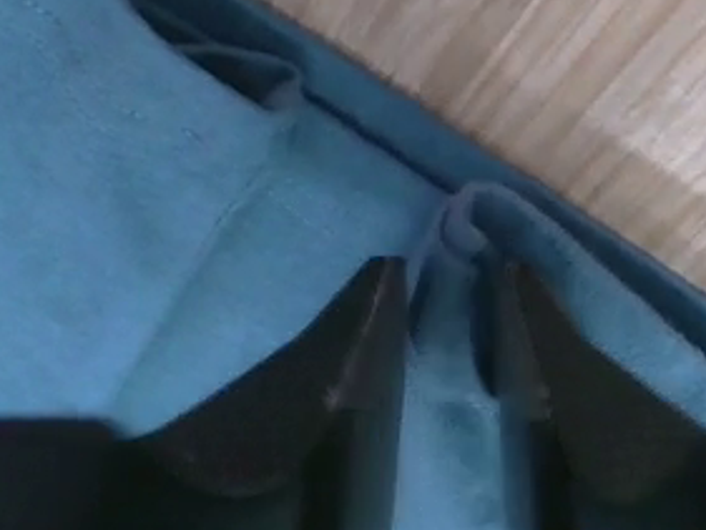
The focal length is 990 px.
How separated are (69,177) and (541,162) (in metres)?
0.08

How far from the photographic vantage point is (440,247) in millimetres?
156

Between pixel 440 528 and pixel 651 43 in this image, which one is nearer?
pixel 651 43

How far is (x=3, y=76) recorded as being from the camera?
16.4 centimetres

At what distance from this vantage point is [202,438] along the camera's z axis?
8.2 centimetres

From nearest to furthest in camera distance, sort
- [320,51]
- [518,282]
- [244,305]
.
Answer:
1. [518,282]
2. [320,51]
3. [244,305]

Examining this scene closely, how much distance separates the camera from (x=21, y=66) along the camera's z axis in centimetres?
16.1

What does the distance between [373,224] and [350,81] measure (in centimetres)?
2.6

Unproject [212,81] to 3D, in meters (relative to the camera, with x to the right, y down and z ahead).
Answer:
(-0.021, -0.027, 0.146)

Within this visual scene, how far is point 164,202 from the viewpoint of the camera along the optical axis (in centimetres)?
16.9

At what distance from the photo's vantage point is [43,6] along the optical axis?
0.15 m

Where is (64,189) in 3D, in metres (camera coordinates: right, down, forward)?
(-0.049, -0.013, 0.175)

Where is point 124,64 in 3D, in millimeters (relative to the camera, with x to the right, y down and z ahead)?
(-35, -31, 152)

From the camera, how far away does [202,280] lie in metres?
0.18

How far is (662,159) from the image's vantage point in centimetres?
15.0

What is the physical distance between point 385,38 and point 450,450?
0.254 feet

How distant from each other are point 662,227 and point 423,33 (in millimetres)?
51

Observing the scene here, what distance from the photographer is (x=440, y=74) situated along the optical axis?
15.1cm

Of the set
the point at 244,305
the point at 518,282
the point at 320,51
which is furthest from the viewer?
the point at 244,305

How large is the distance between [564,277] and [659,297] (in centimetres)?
1.9

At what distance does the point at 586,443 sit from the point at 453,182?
0.289 ft

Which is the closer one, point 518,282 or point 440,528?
point 518,282
